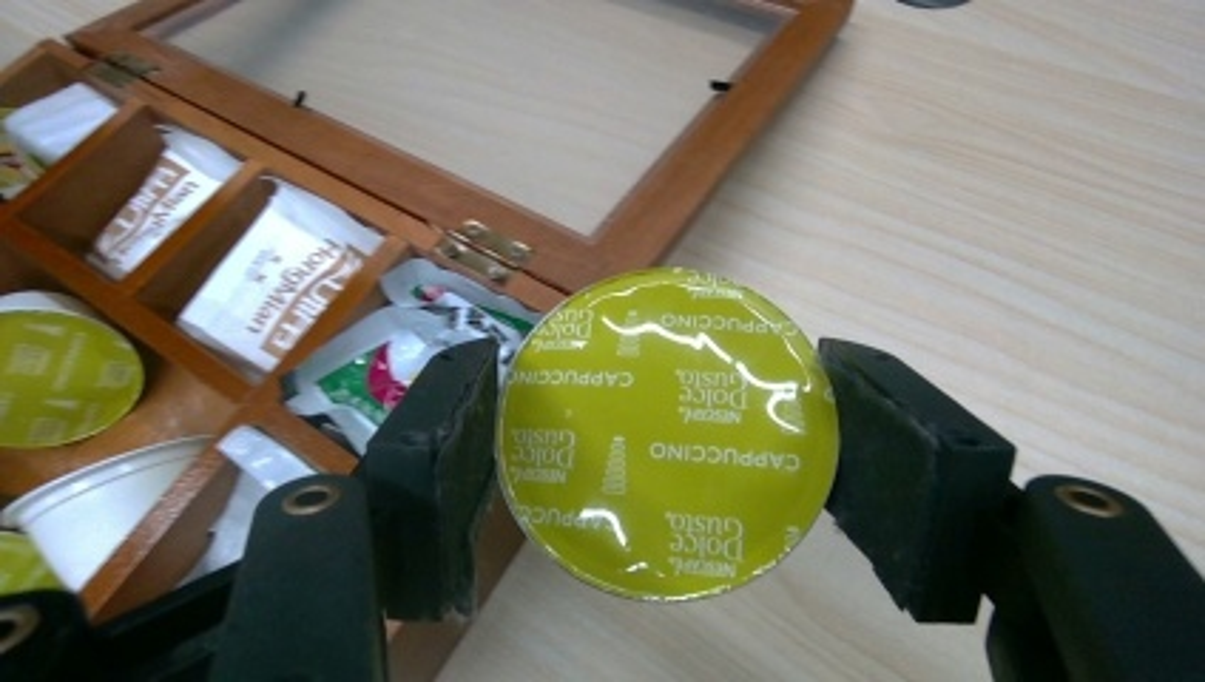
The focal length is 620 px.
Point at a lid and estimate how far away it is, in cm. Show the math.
Location: (666, 419)
Opposite edges: (498, 434), (836, 434)
Size in the image = 836 - 498 = 338 px
Physical size: about 4.5 cm
Distance = focal length * physical size / size in the image = 620 * 4.5 / 338 = 8.3 cm
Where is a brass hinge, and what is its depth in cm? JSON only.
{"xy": [484, 248], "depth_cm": 17.3}
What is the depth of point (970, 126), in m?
0.239
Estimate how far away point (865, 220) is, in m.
0.225
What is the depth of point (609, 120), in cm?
25.9
